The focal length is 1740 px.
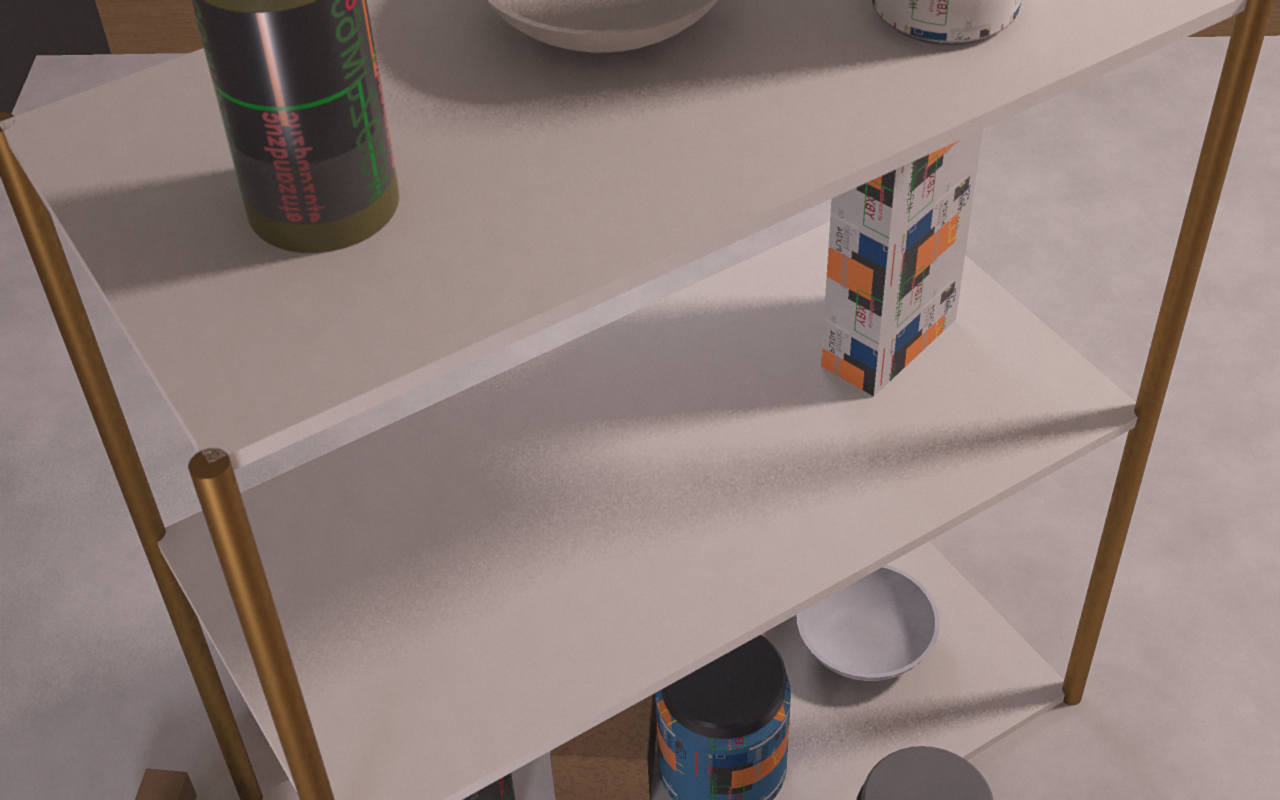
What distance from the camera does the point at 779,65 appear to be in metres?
0.757

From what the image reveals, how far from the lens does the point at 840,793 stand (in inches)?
45.06

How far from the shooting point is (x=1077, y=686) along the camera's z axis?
3.867 feet

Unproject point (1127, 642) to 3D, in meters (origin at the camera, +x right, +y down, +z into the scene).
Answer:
(0.345, 0.172, 1.230)

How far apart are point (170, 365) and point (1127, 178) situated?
113.4 centimetres

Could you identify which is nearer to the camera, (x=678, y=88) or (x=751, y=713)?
(x=678, y=88)

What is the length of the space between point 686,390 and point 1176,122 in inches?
32.25

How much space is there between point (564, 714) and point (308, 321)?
0.958ft

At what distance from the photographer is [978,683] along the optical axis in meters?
1.200

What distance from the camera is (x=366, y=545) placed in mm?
940

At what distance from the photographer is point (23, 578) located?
1.300m

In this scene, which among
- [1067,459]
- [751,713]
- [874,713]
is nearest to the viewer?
[1067,459]

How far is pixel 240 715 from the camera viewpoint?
1211 mm

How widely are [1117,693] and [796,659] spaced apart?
22.2 cm

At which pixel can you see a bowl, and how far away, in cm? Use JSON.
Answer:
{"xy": [872, 626], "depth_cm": 123.1}

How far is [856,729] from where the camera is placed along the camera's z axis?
117.8 cm

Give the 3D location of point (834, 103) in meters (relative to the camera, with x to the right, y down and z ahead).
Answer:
(0.083, -0.126, 0.737)

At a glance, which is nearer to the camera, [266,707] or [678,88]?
[678,88]
